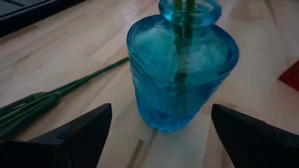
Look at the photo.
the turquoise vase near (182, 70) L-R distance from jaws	Right by 0.7 centimeters.
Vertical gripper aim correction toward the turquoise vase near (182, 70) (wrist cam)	Up.
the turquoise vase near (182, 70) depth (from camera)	8.0 centimeters.
